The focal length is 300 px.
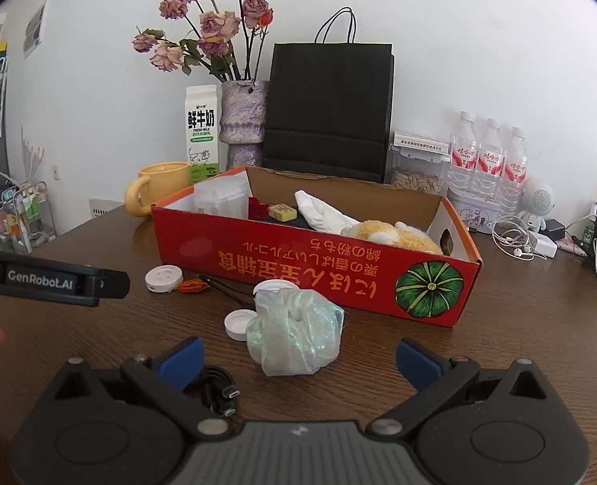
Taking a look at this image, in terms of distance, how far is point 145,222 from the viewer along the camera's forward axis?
437 mm

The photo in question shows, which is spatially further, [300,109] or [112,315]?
[300,109]

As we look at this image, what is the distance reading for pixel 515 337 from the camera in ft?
0.748

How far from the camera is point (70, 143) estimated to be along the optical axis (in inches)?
41.28

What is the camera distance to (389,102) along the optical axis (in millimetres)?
497

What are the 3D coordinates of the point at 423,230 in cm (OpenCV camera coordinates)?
(19.6, -2.2, 43.5)

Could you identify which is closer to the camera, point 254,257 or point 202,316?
point 202,316

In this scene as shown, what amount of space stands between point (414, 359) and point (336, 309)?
3.65 inches

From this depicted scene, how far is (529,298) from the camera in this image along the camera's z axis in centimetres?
29.3

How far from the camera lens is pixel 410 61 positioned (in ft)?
1.743

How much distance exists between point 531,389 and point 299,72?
24.47 inches

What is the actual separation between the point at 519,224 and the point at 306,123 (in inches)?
20.42

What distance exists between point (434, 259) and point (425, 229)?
0.234 metres

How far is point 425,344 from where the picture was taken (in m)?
0.224

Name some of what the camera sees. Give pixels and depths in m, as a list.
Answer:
- red box (301, 269): 0.265 m
- table (520, 341): 0.222 m

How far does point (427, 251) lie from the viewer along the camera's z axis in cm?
25.5

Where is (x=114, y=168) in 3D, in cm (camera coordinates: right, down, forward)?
(-72.1, -30.8, 98.4)

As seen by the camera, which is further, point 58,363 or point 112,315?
point 112,315
